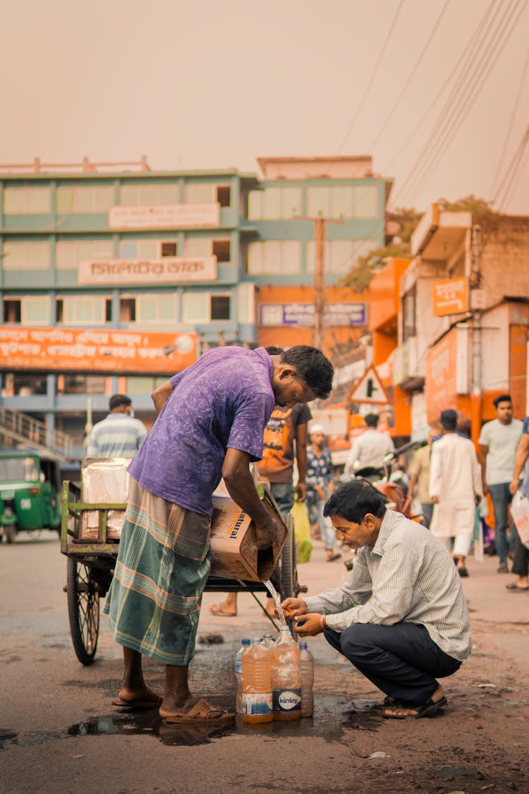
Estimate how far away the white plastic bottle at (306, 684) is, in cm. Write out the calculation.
Edge pixels: (306, 643), (308, 718)
Physical span: about 37.1 cm
Span in pixels = sqrt((308 - 306)^2 + (718 - 643)^2) = 75 px
Focal length: about 1050 px
Distance = focal length * physical span / span in pixels = 1050 * 37.1 / 75 = 519.4 cm
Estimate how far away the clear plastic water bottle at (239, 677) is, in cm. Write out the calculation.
Edge pixels: (246, 638), (236, 713)
Physical span: about 36.7 cm
Span in pixels = sqrt((246 - 236)^2 + (713 - 638)^2) = 76 px
Distance = focal length * physical span / span in pixels = 1050 * 36.7 / 76 = 507.0 cm
